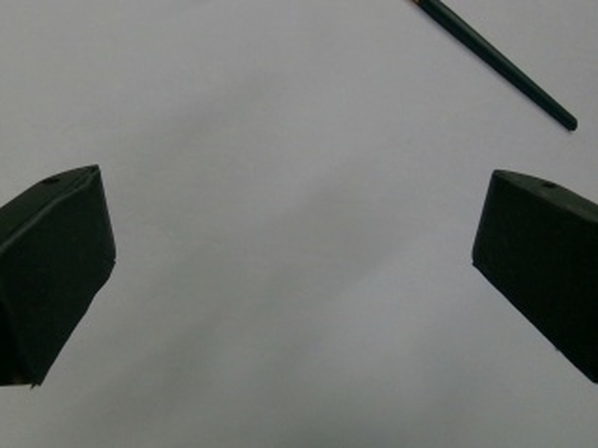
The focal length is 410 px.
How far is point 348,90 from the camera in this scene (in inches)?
8.23

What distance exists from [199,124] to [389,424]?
15.2 centimetres

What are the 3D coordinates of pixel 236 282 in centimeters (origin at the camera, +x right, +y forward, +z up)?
(-2.6, 16.4, -2.4)

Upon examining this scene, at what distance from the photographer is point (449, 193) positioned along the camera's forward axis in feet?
0.631

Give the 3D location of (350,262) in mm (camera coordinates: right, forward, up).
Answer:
(21, 174, -16)

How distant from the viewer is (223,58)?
0.208 m

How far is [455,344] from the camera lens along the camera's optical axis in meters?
0.166

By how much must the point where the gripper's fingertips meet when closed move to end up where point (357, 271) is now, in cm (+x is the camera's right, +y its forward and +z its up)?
(2.7, 6.5, -2.5)

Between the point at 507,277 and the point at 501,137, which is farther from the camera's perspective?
the point at 501,137

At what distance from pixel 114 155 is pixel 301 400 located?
5.20 inches

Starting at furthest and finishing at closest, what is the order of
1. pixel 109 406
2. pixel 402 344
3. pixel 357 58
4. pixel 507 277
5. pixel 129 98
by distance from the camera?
pixel 357 58 > pixel 129 98 > pixel 402 344 > pixel 109 406 > pixel 507 277

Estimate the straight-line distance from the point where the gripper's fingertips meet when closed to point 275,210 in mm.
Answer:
71

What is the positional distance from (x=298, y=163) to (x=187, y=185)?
51 mm

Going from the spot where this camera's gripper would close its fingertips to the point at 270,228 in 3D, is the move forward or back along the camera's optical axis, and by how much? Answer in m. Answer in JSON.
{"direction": "forward", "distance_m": 0.067}

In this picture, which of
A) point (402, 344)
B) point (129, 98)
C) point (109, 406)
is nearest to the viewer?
point (109, 406)

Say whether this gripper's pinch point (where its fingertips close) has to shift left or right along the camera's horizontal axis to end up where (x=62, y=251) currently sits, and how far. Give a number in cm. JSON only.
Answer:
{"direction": "left", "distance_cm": 4.1}

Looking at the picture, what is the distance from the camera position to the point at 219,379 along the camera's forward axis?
0.491 feet

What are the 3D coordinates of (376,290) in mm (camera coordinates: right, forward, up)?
(32, 171, -27)

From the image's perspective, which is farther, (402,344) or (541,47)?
(541,47)

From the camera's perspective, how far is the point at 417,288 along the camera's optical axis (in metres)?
0.173

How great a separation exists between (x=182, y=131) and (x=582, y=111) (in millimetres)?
205

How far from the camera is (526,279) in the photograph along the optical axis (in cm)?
8.5

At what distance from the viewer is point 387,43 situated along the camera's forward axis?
225 millimetres

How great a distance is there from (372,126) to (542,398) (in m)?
0.136

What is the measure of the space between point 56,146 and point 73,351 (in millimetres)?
93

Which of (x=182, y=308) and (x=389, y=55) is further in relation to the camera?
(x=389, y=55)

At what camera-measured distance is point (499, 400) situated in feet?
0.525
